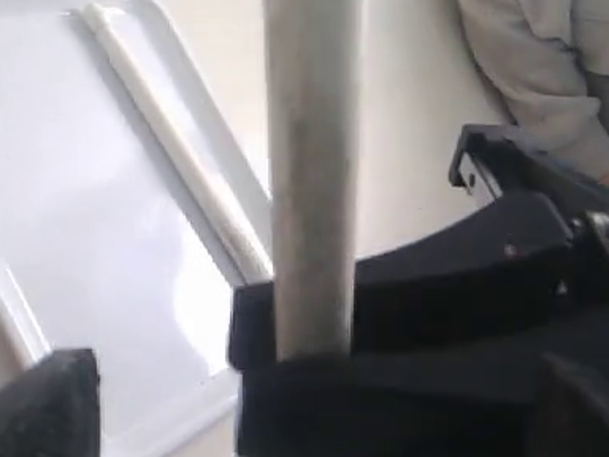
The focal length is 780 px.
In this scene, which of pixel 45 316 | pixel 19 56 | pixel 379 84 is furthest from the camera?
pixel 379 84

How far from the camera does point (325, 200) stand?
11.9 cm

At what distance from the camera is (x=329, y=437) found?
0.139 metres

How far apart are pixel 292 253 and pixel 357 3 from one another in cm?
4.3

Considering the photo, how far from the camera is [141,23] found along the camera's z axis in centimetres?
50.0

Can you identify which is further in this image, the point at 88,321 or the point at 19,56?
the point at 19,56

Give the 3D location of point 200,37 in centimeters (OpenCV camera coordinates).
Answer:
(-7.1, -13.1, 53.3)

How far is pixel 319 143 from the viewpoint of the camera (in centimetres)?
11.2

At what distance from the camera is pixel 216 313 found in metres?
0.440

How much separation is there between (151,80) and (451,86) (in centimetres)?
35.4

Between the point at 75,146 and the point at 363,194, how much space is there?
0.230 m

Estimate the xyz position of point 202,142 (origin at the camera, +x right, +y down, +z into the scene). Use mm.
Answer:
(-65, -55, 491)

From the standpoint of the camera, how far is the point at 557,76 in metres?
0.756

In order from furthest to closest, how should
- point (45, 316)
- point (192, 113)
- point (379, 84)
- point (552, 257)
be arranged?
point (379, 84), point (192, 113), point (45, 316), point (552, 257)

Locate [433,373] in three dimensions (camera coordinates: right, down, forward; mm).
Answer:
(23, 26, 141)

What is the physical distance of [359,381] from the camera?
137mm

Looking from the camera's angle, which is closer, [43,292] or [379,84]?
[43,292]

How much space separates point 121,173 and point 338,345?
319 mm

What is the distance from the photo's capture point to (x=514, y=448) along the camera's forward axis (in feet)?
0.461

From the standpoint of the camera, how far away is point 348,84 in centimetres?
10.7

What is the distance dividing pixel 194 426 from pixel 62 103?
0.616ft

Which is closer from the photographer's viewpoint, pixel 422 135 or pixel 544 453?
pixel 544 453

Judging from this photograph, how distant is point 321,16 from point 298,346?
6.4 cm
